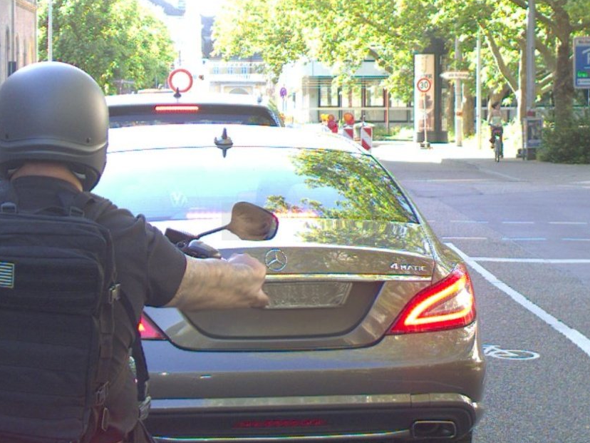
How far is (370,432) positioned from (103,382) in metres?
3.92

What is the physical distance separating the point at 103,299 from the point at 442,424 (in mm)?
4057

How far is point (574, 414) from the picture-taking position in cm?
1238

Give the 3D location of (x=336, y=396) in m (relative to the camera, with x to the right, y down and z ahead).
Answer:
(0.15, 0.62, 8.69)

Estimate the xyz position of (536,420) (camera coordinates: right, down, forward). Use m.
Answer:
(1.18, 0.97, 12.04)

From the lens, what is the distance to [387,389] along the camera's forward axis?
8.76 m

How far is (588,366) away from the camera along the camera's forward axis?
14613 millimetres

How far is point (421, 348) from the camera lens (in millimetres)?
8879

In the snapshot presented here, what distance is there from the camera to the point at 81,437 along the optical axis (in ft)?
15.8

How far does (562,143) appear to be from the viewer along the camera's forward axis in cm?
7364

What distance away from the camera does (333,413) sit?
8641 mm

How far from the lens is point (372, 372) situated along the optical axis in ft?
28.6

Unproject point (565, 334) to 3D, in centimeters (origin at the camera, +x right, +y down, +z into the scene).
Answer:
(183, 76, 1656)

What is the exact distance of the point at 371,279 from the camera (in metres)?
8.88
